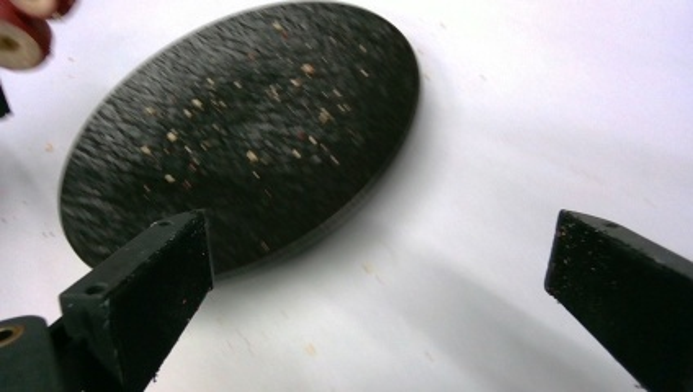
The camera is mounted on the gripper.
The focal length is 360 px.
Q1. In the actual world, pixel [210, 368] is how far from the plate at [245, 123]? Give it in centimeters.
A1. About 13.1 centimeters

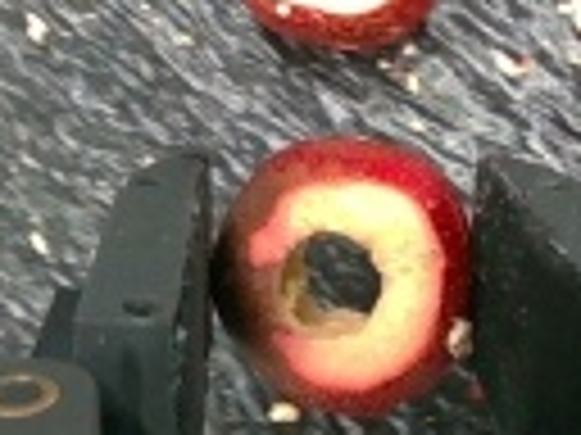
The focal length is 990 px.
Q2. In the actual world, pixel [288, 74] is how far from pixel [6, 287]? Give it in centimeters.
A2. About 5.5 centimeters

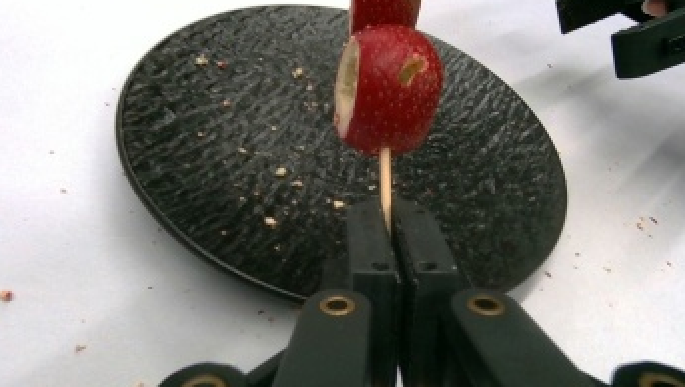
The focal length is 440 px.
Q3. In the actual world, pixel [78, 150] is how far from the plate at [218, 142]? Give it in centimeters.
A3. About 6.1 centimeters

